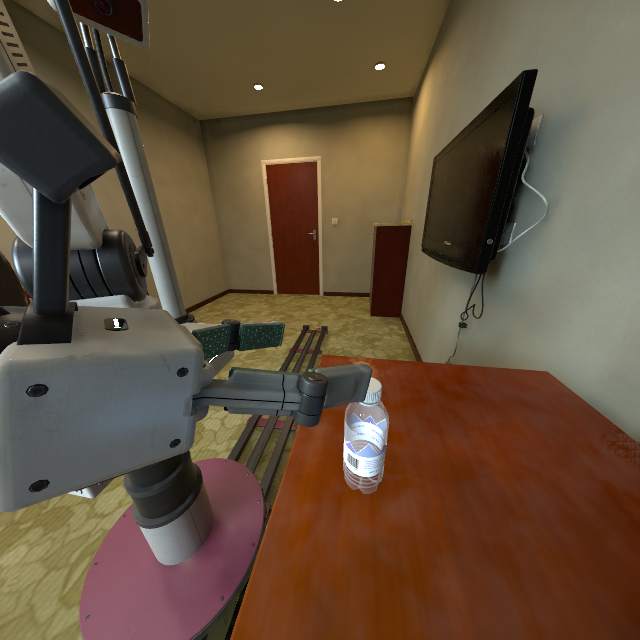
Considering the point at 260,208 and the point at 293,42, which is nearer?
the point at 293,42

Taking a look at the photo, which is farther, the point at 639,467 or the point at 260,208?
the point at 260,208

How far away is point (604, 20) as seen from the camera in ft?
1.768

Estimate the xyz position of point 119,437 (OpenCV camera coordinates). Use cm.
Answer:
(-7.5, 4.4, 8.6)

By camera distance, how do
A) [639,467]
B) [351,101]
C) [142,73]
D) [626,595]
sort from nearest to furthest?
[626,595] < [639,467] < [142,73] < [351,101]

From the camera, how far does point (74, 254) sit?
0.343 meters

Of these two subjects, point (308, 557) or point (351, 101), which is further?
point (351, 101)

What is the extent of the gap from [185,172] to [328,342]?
3.072m

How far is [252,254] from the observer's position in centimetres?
396.5

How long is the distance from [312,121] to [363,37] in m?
1.305

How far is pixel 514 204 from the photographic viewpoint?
830mm

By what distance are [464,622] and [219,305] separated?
383.8 centimetres

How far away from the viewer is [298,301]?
3723mm

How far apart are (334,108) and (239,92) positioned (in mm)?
1194

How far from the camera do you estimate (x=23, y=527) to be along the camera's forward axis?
93.3 centimetres

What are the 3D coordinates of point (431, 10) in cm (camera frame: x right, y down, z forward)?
(83.4, -231.6, 171.0)

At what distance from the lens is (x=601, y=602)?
22.8 cm

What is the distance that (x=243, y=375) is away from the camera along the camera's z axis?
11.6 cm

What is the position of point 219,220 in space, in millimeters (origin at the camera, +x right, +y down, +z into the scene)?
(-1691, -1674, 3844)

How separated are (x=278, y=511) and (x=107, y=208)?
3.063 meters

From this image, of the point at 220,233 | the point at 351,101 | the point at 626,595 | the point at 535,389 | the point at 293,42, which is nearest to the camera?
the point at 626,595

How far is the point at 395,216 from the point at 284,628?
3.817 metres

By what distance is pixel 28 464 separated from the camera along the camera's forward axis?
0.071m
